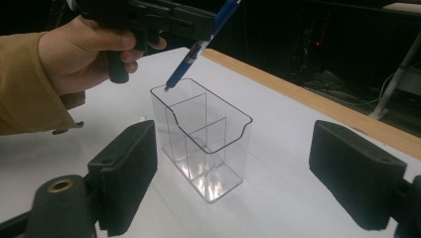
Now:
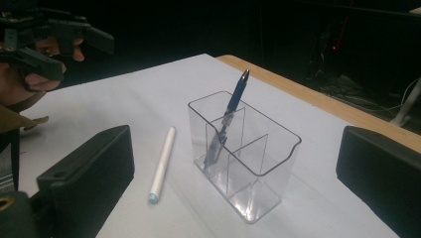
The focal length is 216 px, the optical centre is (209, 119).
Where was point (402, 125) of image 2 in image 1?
[380, 118]
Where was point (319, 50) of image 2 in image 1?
[302, 45]
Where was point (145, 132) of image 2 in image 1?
[116, 121]
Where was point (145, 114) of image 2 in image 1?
[118, 105]
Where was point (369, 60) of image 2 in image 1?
[350, 56]
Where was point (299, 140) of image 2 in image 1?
[250, 120]
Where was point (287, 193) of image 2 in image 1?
[248, 175]
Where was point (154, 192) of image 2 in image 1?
hidden
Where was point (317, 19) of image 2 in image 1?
[299, 15]
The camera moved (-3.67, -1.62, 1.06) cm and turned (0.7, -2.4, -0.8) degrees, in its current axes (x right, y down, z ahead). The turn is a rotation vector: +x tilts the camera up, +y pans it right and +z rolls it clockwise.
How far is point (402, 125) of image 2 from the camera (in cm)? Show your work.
In image 1: (380, 118)
Lens distortion: small
With the camera's turn undone = (380, 118) rotated by (-0.7, 2.4, 0.8) degrees = (395, 123)
Shift in x = 395 - 402 = -7 px, too small to triangulate
Estimated depth: about 150.1 cm
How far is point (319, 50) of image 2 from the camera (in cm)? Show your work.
In image 1: (302, 45)
Lens distortion: small
With the camera's turn undone = (302, 45) rotated by (-0.7, 2.4, 0.8) degrees = (314, 48)
Shift in x = 314 - 319 = -5 px, too small to triangulate
Estimated depth: about 181.6 cm
